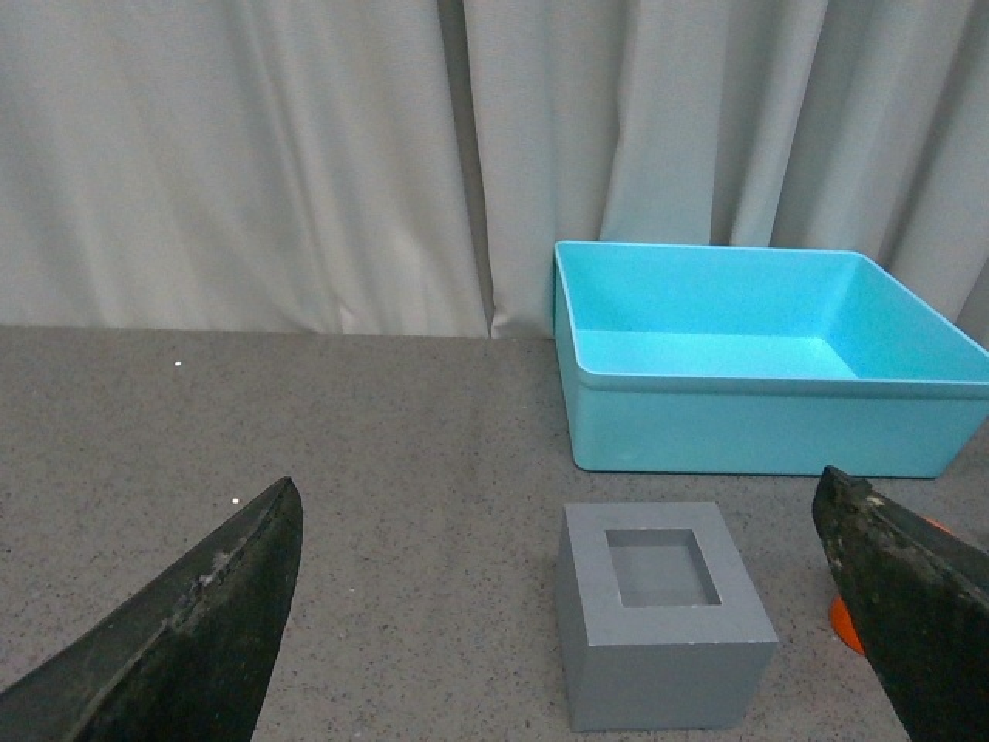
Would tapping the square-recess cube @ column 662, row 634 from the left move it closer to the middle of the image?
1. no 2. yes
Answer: 1
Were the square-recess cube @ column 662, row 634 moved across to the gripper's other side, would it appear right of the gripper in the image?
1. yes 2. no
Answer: 2
